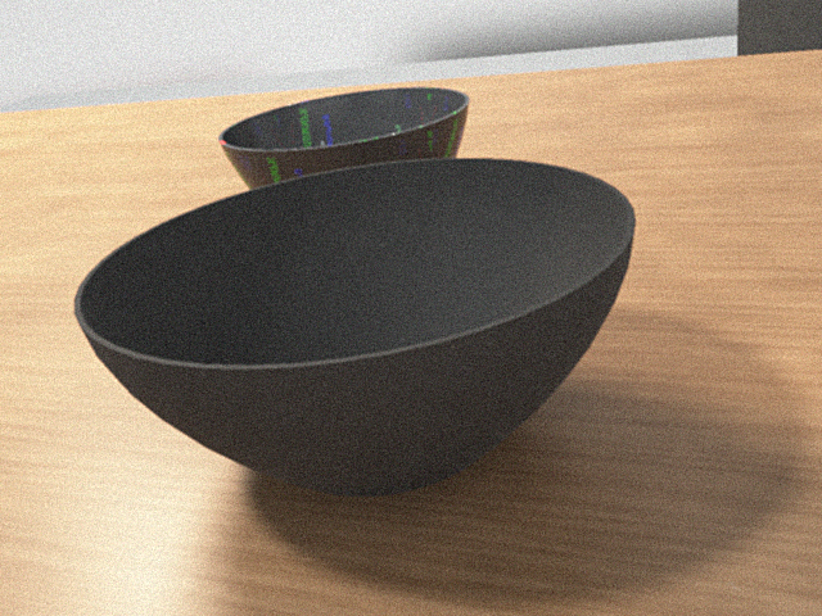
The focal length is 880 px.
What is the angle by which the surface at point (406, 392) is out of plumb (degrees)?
20 degrees

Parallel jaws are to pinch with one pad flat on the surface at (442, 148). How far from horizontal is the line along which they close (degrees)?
21 degrees

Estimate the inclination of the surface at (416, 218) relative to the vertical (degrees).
28 degrees

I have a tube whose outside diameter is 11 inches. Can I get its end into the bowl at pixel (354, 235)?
No

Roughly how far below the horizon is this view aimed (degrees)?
24 degrees

